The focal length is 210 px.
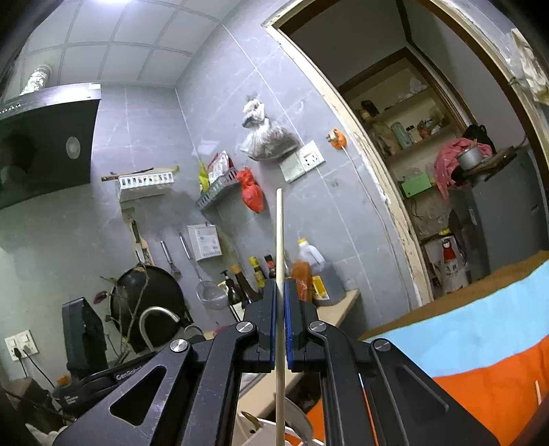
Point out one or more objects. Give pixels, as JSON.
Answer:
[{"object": "pale wooden chopstick", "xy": [279, 226]}]

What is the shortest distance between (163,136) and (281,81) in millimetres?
716

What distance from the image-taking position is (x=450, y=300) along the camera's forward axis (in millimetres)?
301

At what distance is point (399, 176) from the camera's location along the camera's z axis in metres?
1.62

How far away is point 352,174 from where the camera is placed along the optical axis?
640mm

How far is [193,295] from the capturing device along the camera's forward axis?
2.676 ft

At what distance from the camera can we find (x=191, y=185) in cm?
101.0

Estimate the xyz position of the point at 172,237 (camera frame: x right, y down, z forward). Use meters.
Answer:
(-0.452, 0.027, 0.847)

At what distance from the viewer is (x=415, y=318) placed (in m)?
0.34

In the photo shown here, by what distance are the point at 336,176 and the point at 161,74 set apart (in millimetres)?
1313

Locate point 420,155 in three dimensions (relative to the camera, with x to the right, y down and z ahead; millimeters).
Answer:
(1275, -667, 1461)

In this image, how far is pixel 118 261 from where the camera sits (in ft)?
2.09

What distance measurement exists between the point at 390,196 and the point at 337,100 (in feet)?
1.22

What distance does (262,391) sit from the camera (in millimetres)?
356

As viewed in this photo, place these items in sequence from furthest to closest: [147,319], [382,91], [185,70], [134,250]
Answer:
[382,91]
[185,70]
[134,250]
[147,319]

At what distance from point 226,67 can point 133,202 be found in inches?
32.02

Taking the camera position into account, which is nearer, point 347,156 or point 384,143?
point 347,156

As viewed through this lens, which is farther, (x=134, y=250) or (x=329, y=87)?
(x=134, y=250)
